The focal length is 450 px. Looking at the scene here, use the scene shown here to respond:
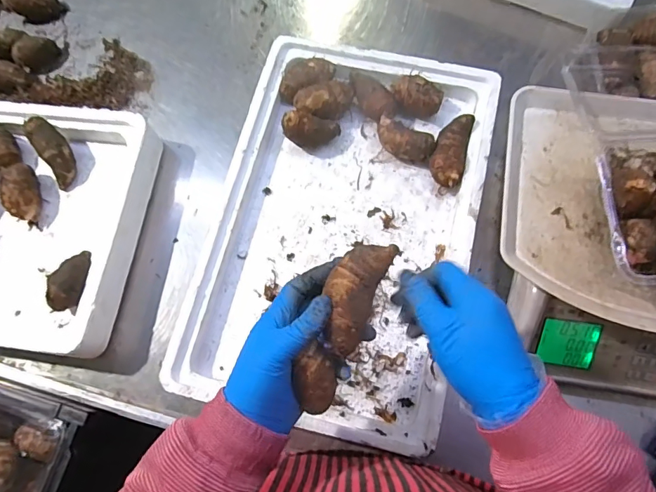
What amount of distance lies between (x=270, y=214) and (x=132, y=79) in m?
0.303

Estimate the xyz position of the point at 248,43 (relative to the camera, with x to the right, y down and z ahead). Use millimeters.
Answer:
(-113, -292, 667)

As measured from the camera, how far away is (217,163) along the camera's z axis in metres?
0.608

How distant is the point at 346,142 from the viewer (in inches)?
23.15

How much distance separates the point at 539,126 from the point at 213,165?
39.9 cm

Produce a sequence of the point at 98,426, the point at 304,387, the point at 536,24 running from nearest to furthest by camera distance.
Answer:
1. the point at 304,387
2. the point at 98,426
3. the point at 536,24

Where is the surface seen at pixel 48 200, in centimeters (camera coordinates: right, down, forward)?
(-36.0, -5.7, 59.1)

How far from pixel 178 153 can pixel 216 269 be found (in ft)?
0.635

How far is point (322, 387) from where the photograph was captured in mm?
331

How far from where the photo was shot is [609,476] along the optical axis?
24.2cm

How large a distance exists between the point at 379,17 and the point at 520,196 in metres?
0.392

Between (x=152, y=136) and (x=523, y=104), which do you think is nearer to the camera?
(x=523, y=104)

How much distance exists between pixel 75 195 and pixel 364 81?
1.313ft

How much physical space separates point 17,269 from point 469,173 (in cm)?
56.4

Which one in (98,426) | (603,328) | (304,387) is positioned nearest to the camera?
(304,387)

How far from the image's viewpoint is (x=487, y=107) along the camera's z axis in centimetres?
56.7

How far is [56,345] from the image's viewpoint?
50.3 centimetres

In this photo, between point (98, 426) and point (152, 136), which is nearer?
point (98, 426)

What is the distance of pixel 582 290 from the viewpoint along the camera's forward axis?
406 millimetres

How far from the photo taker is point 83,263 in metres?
0.523

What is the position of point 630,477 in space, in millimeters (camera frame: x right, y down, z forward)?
(177, 135, 248)

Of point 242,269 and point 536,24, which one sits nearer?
point 242,269

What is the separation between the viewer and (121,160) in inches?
22.38
